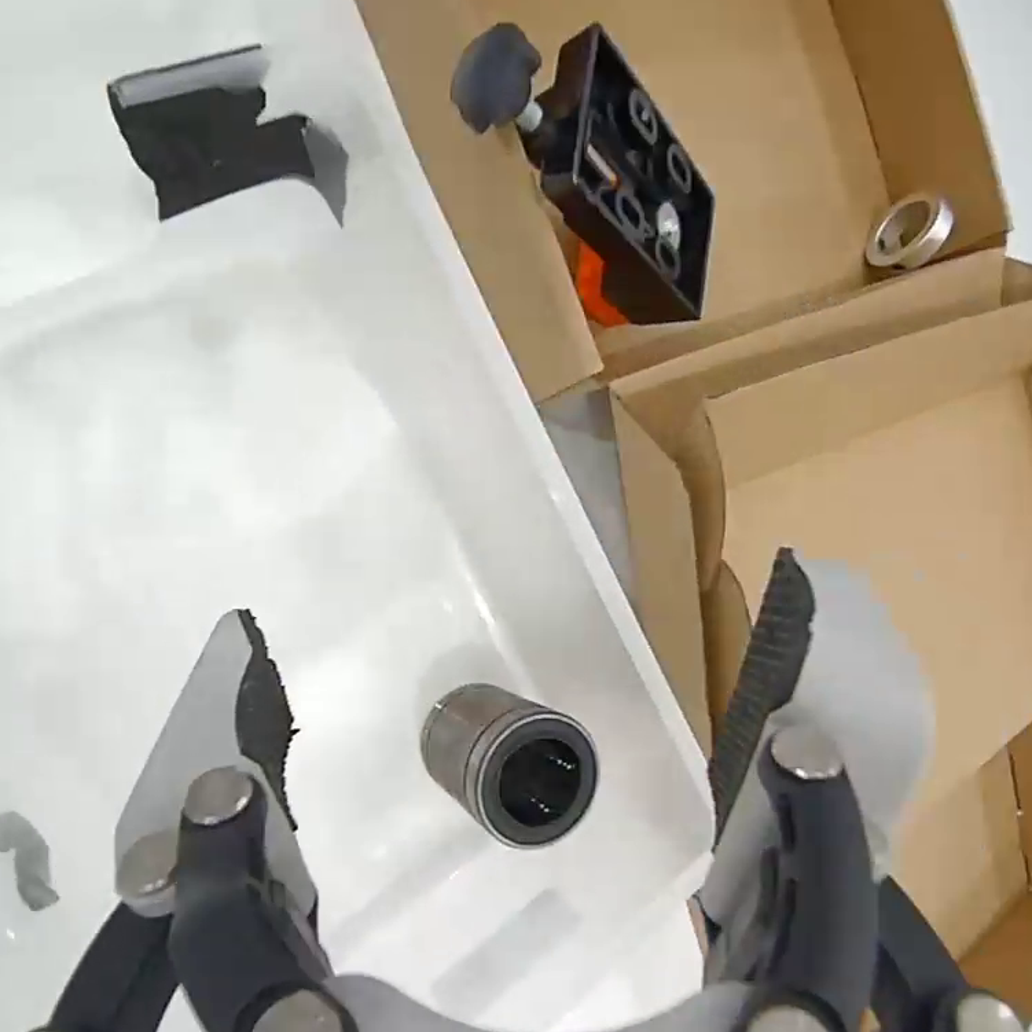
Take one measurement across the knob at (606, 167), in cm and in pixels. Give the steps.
Real span ≈ 13.4 cm
Edges: (496, 25), (706, 295)
Apparent span = √((706 − 496)² + (295 − 25)²) = 342 px
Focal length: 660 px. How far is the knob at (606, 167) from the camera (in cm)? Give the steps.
Depth = focal length × real span ÷ apparent span = 660 × 13.4 ÷ 342 = 25.9 cm
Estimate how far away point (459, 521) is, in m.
0.293
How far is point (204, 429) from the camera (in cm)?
24.9
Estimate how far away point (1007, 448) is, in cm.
38.9
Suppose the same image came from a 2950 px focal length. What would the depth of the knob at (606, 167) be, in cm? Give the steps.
Depth = focal length × real span ÷ apparent span = 2950 × 13.4 ÷ 342 = 115.6 cm
